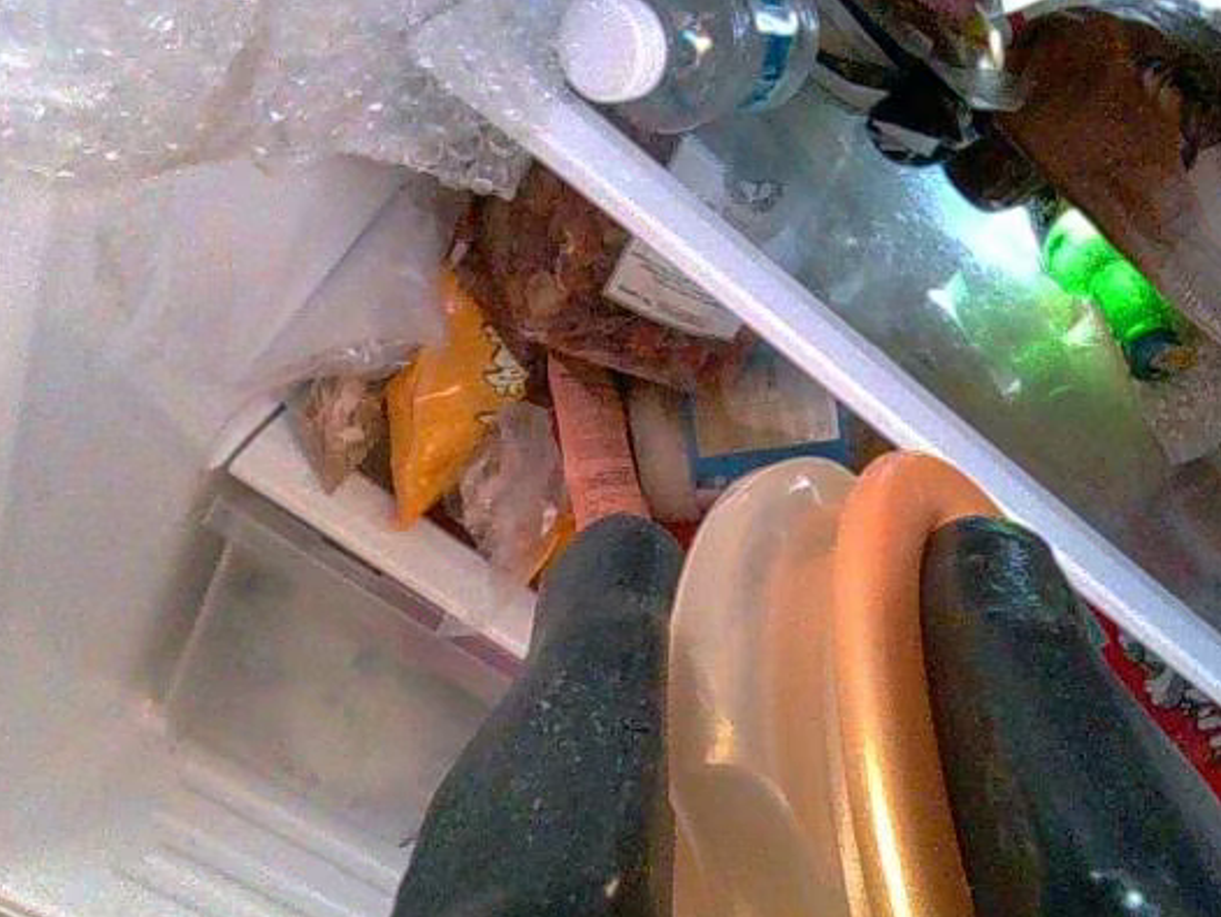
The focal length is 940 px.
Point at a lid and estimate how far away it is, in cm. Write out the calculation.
Location: (613, 45)
Edge pixels: (558, 48), (667, 48)
Apparent size = 667 - 558 = 109 px
Actual size ≈ 3.2 cm
Distance = focal length · actual size / apparent size = 940 · 3.2 / 109 = 27.6 cm
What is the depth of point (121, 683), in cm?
52.4
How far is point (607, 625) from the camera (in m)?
0.08
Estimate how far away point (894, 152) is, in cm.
49.8
